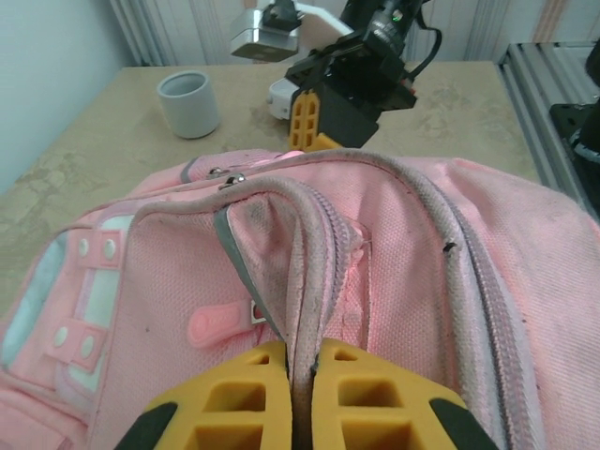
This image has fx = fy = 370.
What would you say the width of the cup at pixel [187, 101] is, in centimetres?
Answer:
My estimate is 7.6 cm.
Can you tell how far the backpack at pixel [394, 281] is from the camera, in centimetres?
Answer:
The depth is 12.2 cm.
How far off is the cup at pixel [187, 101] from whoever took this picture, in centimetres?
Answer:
It's 50.5 cm away.
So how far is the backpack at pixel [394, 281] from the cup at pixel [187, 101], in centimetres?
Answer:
Around 46.5 cm.
